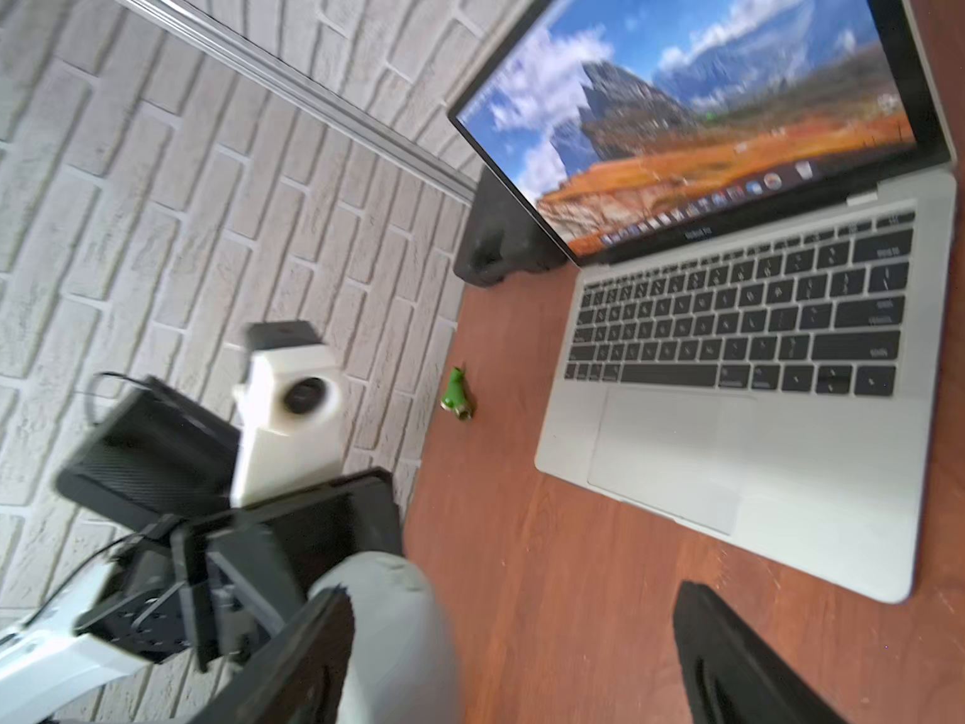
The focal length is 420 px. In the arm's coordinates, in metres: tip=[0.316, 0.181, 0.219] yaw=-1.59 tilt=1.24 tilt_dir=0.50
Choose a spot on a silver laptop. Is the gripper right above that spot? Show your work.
Silver laptop: at (748, 425)
Going straight down, the gripper lands at: (882, 620)
Gap right in the picture ≈ -0.035 m
Gap up in the picture ≈ 0.102 m
Picture right, in the arm's axes = (cos(yaw), sin(yaw)) = (cos(-1.59), sin(-1.59)) = (-0.019, -1.000)
Picture up, in the arm's axes = (-sin(yaw), cos(yaw)) = (1.000, -0.019)
Move = gap right × picture right + gap up × picture up = -0.035 × (-0.019, -1.000) + 0.102 × (1.000, -0.019) = (0.103, 0.033) m
New position = tip + move = (0.316, 0.181) + (0.103, 0.033) = (0.419, 0.214) m
Length of the move = √(0.103² + 0.033²) = 0.108 m
Lined up (within 0.02 m)? 0.108 ≥ 0.02, so no
